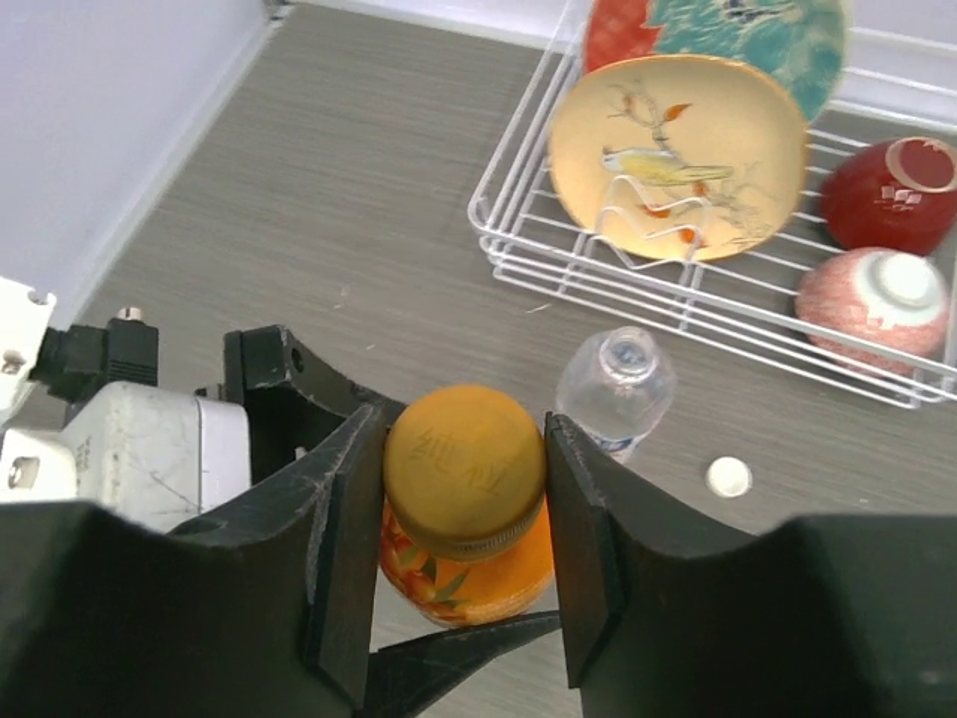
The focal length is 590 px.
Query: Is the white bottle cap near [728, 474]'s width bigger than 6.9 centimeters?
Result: no
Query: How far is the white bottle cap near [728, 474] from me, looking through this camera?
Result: The white bottle cap near [728, 474] sits about 46.4 centimeters away.
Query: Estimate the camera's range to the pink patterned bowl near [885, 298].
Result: The pink patterned bowl near [885, 298] sits about 44.5 centimeters away.
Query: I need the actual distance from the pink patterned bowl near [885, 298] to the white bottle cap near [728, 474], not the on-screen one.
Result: Close to 18.0 centimeters.
